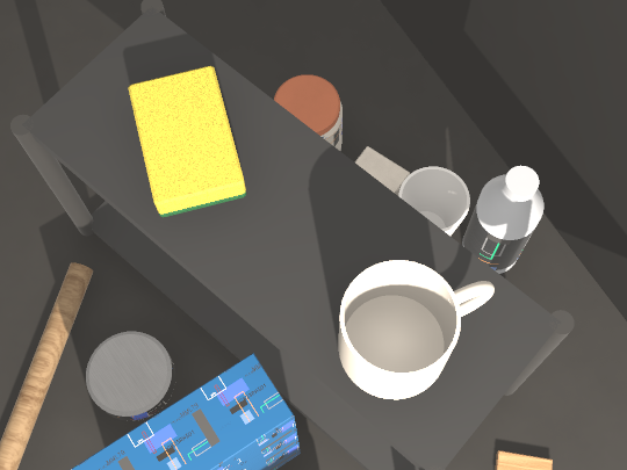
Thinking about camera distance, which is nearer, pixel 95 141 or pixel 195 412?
pixel 195 412

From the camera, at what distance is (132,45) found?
0.82m

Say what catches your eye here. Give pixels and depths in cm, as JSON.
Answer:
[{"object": "can", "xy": [130, 376], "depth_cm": 92.9}, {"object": "cup", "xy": [437, 196], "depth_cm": 99.0}, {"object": "bottle", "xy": [504, 218], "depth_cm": 87.6}, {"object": "sponge", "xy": [186, 142], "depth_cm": 75.9}]

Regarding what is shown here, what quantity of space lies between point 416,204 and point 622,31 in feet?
0.99

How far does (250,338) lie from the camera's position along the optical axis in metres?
0.96

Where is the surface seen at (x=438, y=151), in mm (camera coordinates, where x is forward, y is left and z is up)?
(1051, -139, 93)

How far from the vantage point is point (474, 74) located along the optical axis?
56.54 inches

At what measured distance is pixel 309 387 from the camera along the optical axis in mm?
941

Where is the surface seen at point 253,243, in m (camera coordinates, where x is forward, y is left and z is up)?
(0.759, 0.048, -0.007)

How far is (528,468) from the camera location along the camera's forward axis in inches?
36.05

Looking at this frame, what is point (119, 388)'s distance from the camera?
0.93m

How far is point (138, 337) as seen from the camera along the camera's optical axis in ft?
3.09

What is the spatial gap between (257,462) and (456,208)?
1.090 feet

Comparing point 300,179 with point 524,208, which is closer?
point 300,179

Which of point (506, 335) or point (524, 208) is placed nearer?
point (506, 335)

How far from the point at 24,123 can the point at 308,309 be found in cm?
29.0

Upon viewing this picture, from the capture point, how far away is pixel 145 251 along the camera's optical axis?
99.4 cm

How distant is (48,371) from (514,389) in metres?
0.46
